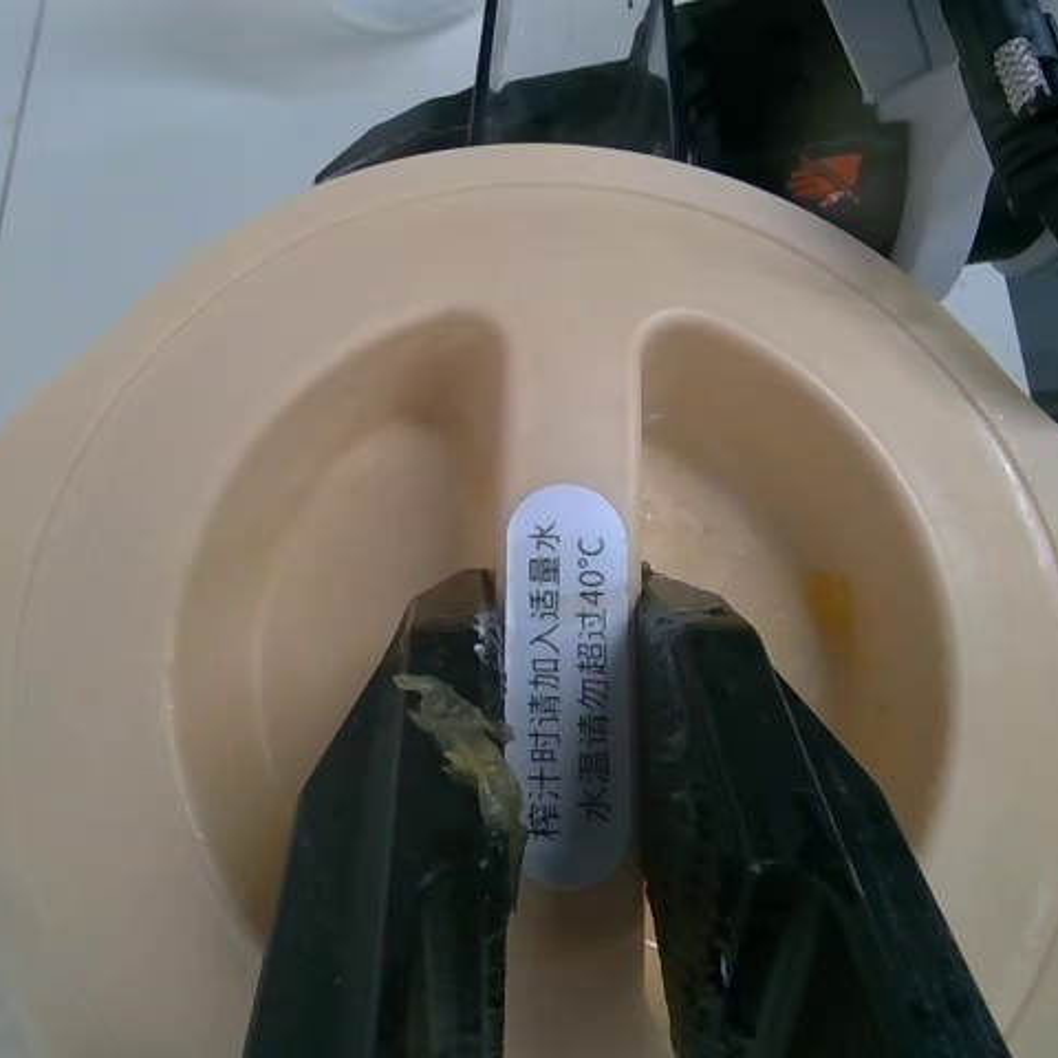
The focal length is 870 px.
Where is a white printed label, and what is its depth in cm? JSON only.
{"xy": [563, 664], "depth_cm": 8.8}
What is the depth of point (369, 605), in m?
0.110
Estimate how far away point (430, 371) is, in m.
0.109
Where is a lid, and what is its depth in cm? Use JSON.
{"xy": [212, 552], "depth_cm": 9.9}
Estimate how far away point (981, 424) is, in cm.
10.4
